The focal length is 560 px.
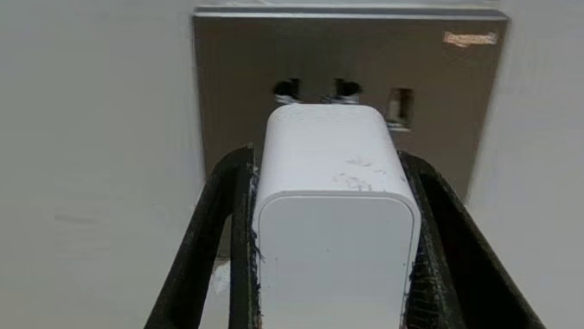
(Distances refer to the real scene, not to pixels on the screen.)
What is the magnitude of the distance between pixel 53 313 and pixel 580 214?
21.9cm

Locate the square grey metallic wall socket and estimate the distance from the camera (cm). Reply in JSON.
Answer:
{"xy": [448, 90], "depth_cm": 17.7}

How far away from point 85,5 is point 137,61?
0.022 metres

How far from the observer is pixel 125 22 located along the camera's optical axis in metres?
0.177

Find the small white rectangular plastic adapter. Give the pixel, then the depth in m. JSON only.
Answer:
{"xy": [335, 253], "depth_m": 0.098}

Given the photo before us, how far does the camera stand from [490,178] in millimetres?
207

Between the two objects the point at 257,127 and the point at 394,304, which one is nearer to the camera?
the point at 394,304

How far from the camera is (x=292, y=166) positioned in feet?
0.329

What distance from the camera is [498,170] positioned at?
0.206m

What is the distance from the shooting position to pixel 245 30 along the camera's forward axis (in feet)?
0.550

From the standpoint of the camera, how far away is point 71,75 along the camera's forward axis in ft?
0.605

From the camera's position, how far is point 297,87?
177 mm

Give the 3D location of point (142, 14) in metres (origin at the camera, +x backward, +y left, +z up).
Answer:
(-0.176, 0.046, 0.046)

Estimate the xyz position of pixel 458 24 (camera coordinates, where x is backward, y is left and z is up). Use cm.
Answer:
(-16.7, -4.9, 4.1)

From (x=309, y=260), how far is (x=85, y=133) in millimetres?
125

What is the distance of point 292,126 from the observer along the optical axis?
0.378 ft

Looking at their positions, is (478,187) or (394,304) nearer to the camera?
(394,304)

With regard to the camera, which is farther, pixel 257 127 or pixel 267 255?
pixel 257 127

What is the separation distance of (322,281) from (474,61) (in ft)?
0.334
